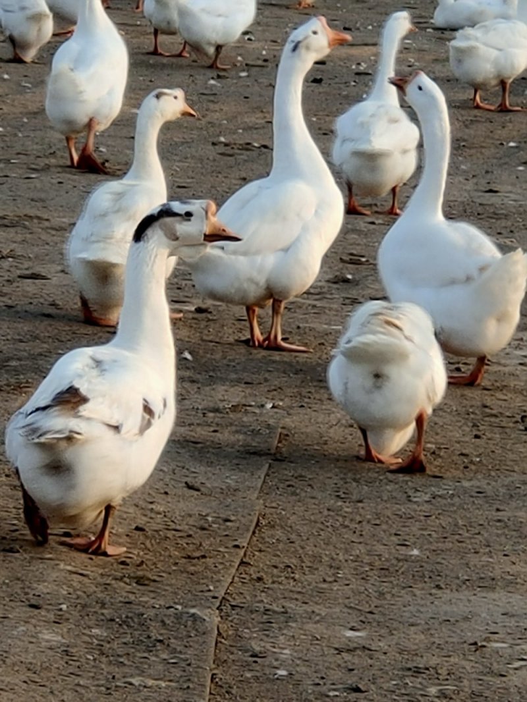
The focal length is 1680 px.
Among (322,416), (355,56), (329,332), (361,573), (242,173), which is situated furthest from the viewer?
(355,56)

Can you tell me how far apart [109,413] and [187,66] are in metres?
12.0

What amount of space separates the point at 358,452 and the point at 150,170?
2.71 meters

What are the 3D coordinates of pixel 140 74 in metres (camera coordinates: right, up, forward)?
(-1.21, 2.72, 16.58)

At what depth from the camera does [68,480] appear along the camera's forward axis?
215 inches

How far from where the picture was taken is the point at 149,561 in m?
5.86

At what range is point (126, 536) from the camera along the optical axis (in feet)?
20.0

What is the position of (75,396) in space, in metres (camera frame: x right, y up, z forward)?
(-0.61, -0.15, 5.44)

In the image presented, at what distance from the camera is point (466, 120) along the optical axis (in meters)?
15.3

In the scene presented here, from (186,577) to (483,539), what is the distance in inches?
48.1

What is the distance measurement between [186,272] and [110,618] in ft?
17.0

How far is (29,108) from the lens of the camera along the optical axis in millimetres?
15055

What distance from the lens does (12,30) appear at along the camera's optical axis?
651 inches

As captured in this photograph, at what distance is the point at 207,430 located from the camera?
7.44 meters

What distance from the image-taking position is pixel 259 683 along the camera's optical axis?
195 inches

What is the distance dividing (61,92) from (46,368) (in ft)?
15.2

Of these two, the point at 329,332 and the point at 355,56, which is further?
the point at 355,56

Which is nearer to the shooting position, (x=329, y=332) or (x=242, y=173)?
(x=329, y=332)

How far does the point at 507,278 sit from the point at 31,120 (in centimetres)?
772

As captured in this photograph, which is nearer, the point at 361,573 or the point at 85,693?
the point at 85,693

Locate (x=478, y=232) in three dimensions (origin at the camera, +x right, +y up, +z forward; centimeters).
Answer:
(106, 58, 827)

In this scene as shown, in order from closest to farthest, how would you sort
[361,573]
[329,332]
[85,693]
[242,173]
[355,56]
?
[85,693] < [361,573] < [329,332] < [242,173] < [355,56]

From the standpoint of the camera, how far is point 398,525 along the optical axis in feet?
21.0
